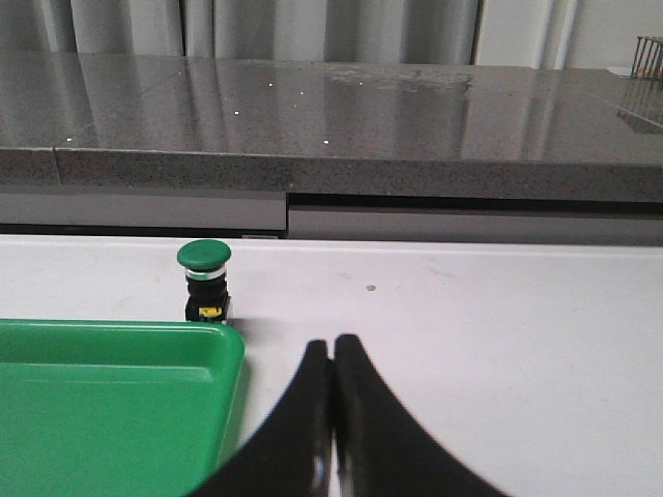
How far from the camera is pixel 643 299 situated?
1.568 ft

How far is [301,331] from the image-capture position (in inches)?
16.42

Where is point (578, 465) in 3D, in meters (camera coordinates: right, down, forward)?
(0.152, 0.139, 0.312)

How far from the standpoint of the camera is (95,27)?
105.1 centimetres

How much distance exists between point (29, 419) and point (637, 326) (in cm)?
47.0

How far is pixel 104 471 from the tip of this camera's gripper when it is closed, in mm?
247

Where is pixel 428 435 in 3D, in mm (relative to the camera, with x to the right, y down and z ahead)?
(15, 29, 75)

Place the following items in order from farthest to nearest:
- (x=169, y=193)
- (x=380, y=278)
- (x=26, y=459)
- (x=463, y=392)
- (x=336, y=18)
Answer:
(x=336, y=18), (x=169, y=193), (x=380, y=278), (x=463, y=392), (x=26, y=459)

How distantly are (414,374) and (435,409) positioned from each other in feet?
0.11

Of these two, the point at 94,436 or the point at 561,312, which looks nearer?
the point at 94,436

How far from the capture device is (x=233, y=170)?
51.3cm

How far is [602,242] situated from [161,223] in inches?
19.20

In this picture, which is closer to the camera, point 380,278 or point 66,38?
point 380,278

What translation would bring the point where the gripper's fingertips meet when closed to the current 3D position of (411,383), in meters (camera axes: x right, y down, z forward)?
(0.057, 0.074, 0.253)

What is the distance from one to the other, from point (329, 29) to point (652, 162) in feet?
2.34

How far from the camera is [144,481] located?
0.957ft

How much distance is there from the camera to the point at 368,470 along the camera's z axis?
0.07m

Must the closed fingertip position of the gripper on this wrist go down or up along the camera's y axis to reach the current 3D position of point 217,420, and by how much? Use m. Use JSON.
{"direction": "down", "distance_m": 0.076}

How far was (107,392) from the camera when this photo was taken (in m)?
0.35

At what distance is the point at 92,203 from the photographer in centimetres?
54.8

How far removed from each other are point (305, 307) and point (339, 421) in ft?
1.19

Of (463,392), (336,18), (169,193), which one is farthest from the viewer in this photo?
(336,18)

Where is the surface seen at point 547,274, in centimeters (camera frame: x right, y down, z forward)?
(21.8, 3.8, 51.0)

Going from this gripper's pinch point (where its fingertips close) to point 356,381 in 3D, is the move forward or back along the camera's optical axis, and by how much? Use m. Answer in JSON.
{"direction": "back", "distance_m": 0.026}

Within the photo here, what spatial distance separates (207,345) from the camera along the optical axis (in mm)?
372

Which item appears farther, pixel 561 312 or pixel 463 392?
pixel 561 312

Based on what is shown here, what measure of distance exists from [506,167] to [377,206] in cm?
13.7
